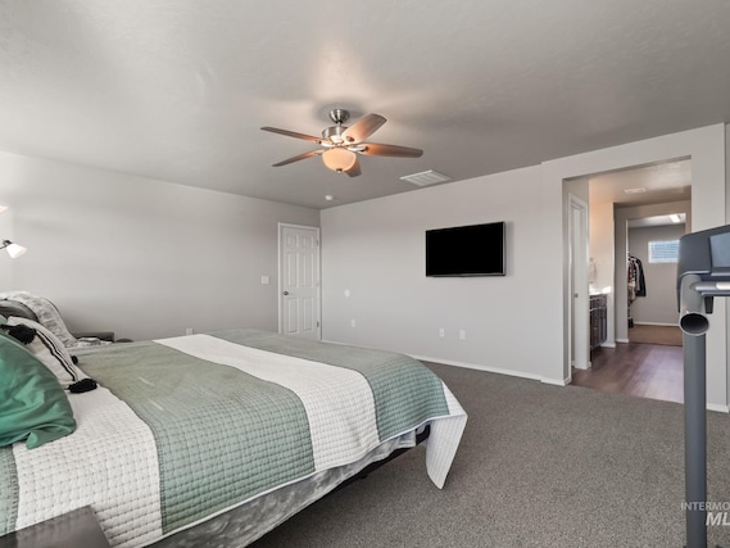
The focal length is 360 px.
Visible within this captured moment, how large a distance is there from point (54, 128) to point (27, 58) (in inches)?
46.1

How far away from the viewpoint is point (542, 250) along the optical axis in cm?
408

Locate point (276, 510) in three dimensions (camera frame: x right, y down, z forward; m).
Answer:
(-0.33, 0.87, 1.32)

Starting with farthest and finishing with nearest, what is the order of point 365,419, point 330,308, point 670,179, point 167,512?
1. point 330,308
2. point 670,179
3. point 365,419
4. point 167,512

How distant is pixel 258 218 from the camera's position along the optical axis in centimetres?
557

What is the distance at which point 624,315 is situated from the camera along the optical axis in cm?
632

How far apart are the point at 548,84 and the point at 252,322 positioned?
15.5ft

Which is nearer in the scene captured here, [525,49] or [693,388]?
[693,388]

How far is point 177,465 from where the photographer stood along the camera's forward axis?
1.07 meters

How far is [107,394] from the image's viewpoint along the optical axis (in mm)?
1444

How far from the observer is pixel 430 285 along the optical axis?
508 centimetres

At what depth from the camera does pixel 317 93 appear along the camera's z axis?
2.45m

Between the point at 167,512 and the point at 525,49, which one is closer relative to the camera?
the point at 167,512

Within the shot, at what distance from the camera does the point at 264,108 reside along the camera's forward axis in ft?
8.72

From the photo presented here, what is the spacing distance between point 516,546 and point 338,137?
2472 millimetres

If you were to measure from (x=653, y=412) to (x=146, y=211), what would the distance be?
565cm

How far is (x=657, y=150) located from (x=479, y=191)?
1788mm

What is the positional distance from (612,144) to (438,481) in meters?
3.42

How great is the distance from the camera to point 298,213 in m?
6.15

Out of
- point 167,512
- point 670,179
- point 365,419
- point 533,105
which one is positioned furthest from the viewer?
point 670,179

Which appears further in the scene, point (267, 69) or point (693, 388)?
point (267, 69)

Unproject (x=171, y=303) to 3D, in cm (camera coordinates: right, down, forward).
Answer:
(-252, 38, 463)

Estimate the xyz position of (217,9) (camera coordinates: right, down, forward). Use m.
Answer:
(-0.70, -1.25, 1.70)
